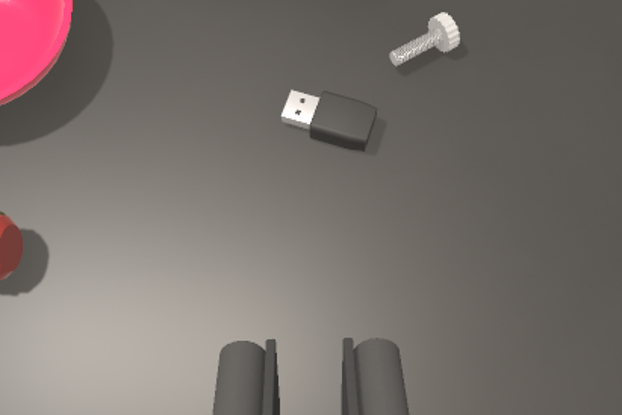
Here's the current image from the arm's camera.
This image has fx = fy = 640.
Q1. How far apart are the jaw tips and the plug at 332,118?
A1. 15.3 cm

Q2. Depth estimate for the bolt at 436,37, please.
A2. 24.7 cm

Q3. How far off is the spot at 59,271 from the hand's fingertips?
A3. 15.9 cm

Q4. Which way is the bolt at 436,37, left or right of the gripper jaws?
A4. right

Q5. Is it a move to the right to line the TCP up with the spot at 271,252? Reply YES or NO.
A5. NO

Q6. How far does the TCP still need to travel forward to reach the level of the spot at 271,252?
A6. 11.2 cm

